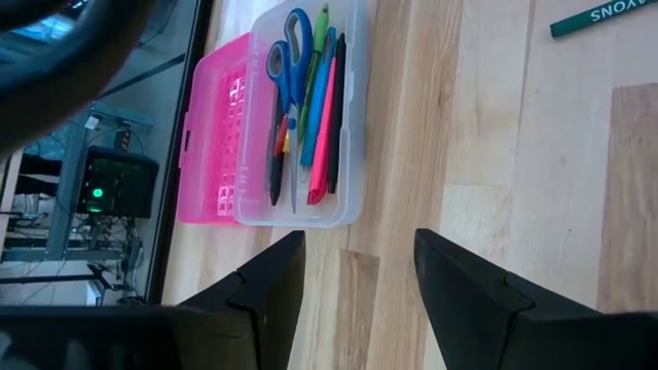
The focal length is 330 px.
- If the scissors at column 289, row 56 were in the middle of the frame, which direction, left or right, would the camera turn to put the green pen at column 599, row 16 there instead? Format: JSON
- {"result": "right"}
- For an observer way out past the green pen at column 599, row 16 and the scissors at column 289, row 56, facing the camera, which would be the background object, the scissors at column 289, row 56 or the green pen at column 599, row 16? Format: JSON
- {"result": "the green pen"}
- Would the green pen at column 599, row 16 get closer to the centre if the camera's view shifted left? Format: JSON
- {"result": "no"}
